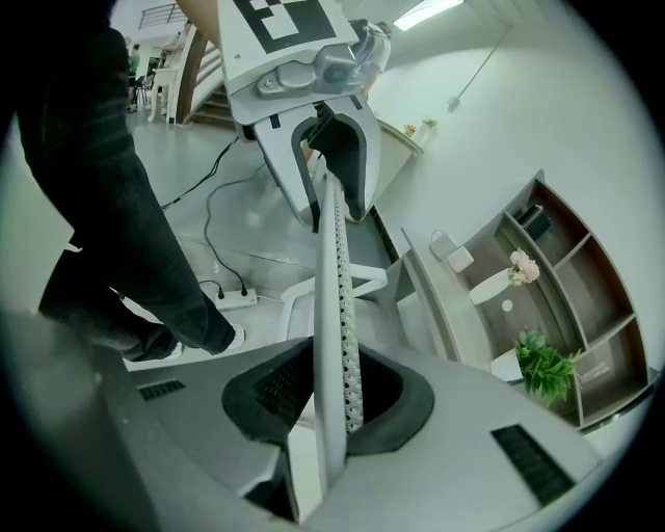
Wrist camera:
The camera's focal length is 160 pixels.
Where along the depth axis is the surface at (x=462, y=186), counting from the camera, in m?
0.741

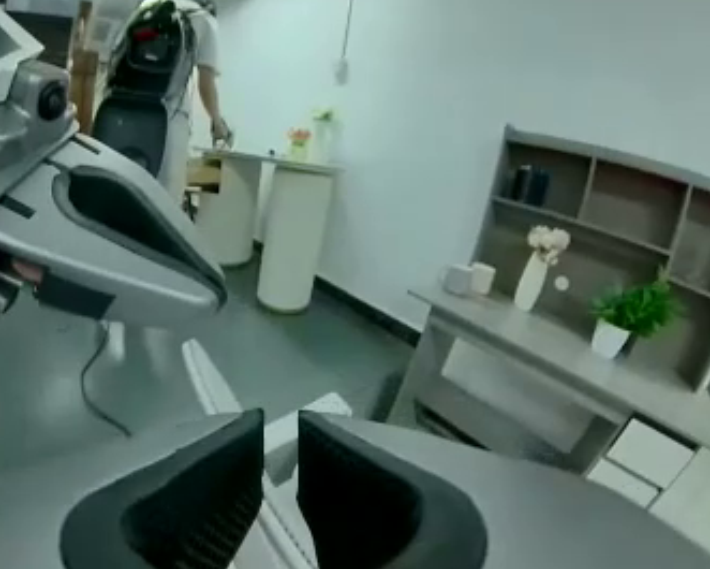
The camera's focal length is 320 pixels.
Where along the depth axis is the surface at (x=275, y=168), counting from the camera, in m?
1.365

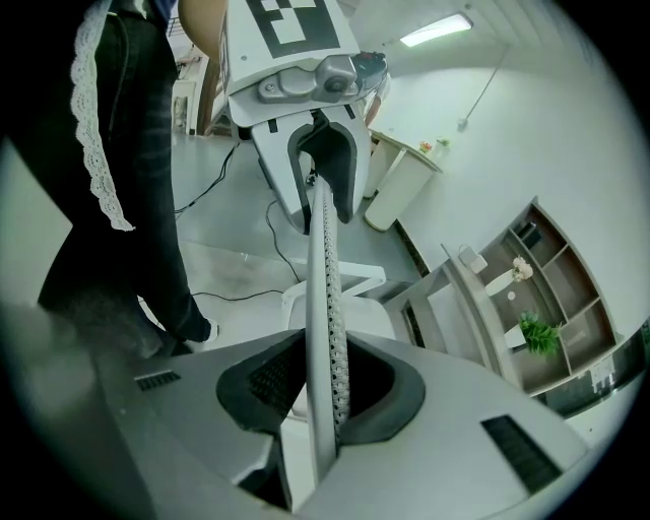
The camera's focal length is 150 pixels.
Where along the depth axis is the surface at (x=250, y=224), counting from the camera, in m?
0.841

